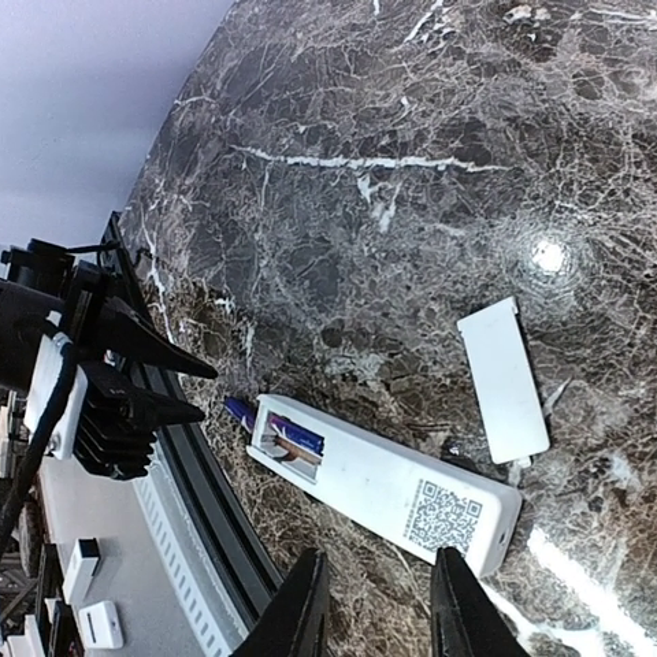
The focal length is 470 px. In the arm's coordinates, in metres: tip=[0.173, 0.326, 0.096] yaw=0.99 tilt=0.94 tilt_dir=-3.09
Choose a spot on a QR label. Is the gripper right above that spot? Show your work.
QR label: pixel (441, 515)
Going straight down, the gripper lands at: (523, 519)
Offset right in the image ≈ -0.027 m
Offset up in the image ≈ 0.003 m
Image right, in the arm's axes = (cos(yaw), sin(yaw)) = (cos(0.99), sin(0.99)) = (0.549, 0.836)
Image up, in the arm's axes = (-sin(yaw), cos(yaw)) = (-0.836, 0.549)
Move = offset right · image right + offset up · image up = -0.027 · (0.549, 0.836) + 0.003 · (-0.836, 0.549) = (-0.017, -0.021) m
Goal = tip + move = (0.173, 0.326) + (-0.017, -0.021) = (0.156, 0.305) m
Length of the move = √((-0.017)² + (-0.021)²) = 0.027 m
Lined up (within 0.02 m)? 0.027 ≥ 0.02, so no
